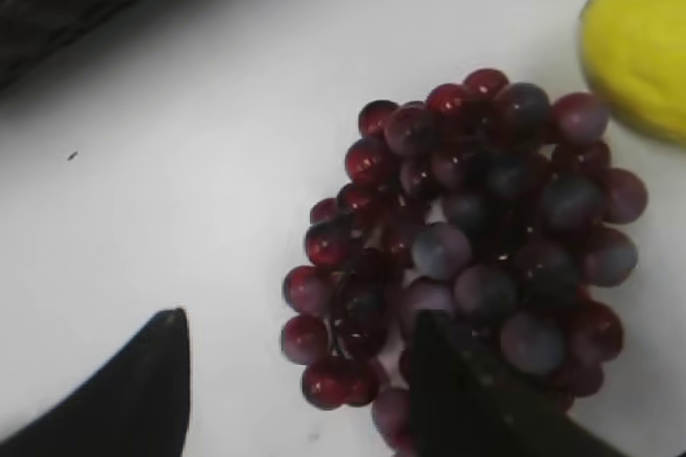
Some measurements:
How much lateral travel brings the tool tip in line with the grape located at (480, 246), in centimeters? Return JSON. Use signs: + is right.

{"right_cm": 6.5}

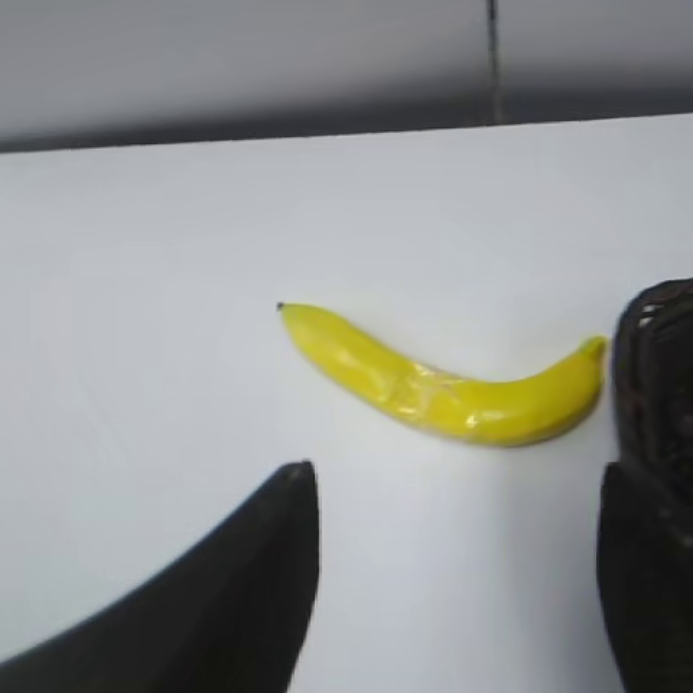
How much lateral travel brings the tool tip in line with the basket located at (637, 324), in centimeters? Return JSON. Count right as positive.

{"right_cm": 8.6}

